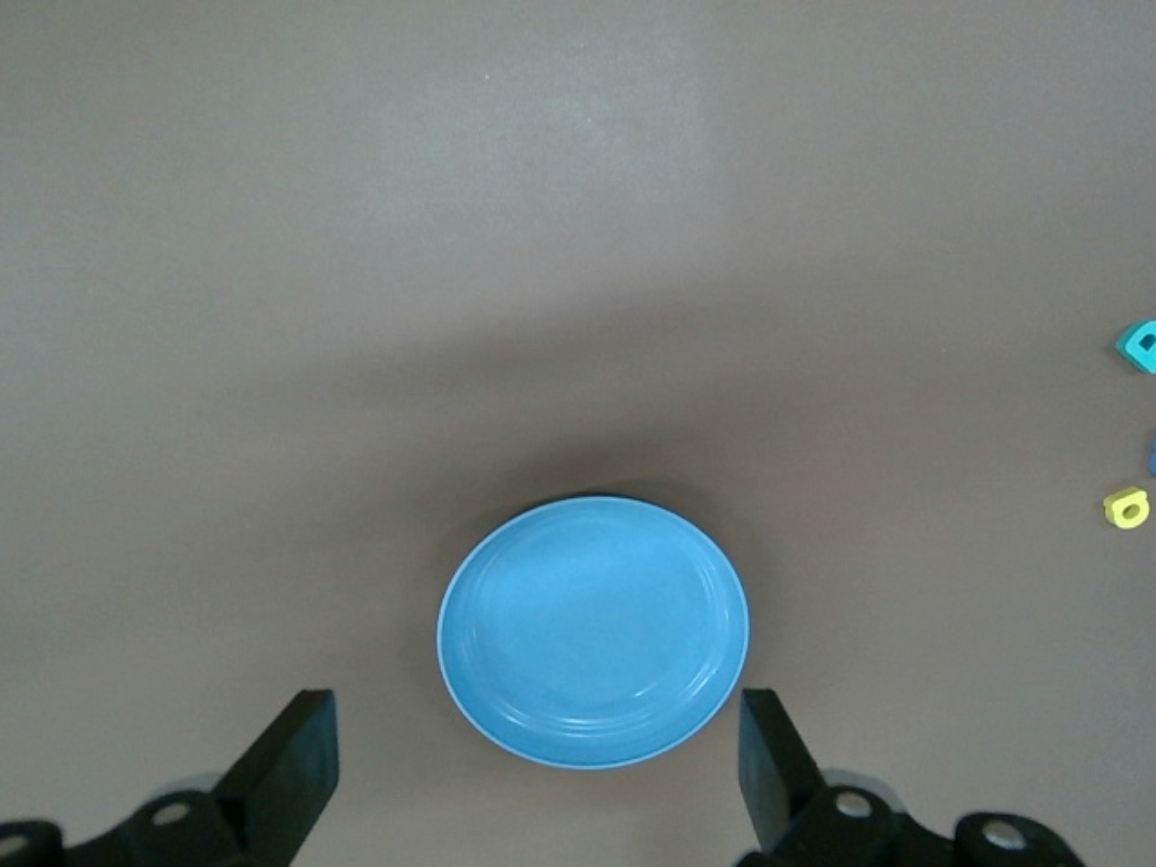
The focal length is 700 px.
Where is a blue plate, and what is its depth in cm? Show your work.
Location: (591, 624)
Edge pixels: (438, 633), (746, 633)
Apparent size = 746 - 438 = 308 px
Physical size ≈ 19.6 cm
Depth = focal length × physical size / apparent size = 700 × 19.6 / 308 = 44.5 cm
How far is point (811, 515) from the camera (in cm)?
45.3
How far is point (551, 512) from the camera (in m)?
0.434
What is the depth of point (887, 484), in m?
0.449
